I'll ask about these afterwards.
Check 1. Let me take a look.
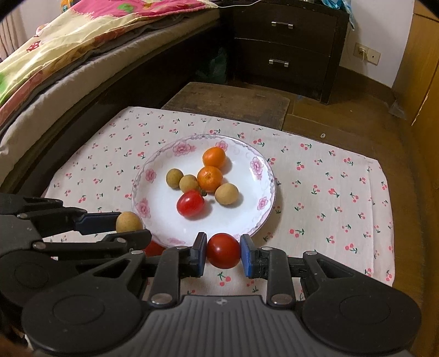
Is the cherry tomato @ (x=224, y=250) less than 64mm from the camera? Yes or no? No
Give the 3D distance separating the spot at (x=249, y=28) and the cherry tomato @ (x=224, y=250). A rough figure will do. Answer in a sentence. It comes to 962mm.
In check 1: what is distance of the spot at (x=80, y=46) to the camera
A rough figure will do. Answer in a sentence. It's roughly 278mm from the lens.
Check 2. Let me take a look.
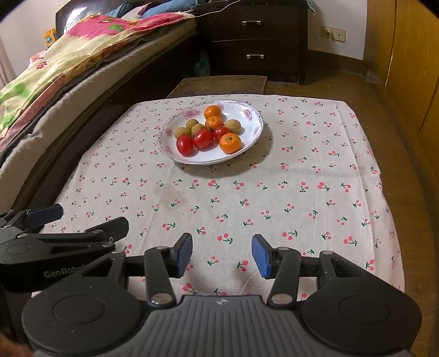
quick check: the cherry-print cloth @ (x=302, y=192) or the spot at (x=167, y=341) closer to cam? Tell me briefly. The spot at (x=167, y=341), I think.
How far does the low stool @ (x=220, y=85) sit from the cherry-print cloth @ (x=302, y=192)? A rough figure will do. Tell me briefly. About 413mm, straight-line.
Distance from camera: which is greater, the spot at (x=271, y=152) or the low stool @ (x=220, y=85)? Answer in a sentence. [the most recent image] The low stool @ (x=220, y=85) is more distant.
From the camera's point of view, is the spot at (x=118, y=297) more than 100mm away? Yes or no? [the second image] No
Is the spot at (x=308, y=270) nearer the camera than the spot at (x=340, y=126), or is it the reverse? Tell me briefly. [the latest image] The spot at (x=308, y=270), I think.
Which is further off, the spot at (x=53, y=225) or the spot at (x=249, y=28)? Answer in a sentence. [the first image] The farther one is the spot at (x=249, y=28).
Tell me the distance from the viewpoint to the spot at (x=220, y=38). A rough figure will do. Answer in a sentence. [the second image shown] The spot at (x=220, y=38) sits about 855mm away.
